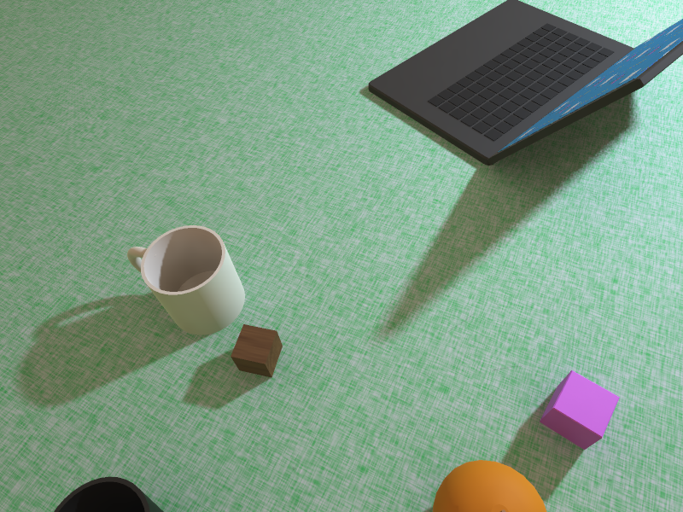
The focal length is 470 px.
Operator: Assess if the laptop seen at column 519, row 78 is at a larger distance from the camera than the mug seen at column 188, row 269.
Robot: yes
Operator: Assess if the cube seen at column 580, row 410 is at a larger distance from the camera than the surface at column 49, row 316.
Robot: no
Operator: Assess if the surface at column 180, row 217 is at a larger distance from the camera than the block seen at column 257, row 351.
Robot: yes
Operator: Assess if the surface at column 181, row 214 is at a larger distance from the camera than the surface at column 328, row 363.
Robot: yes
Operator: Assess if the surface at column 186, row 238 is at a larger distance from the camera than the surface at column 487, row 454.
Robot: yes
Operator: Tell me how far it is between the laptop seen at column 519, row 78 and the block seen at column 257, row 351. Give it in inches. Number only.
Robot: 20.1
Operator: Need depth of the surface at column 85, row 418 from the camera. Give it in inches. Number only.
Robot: 16.7
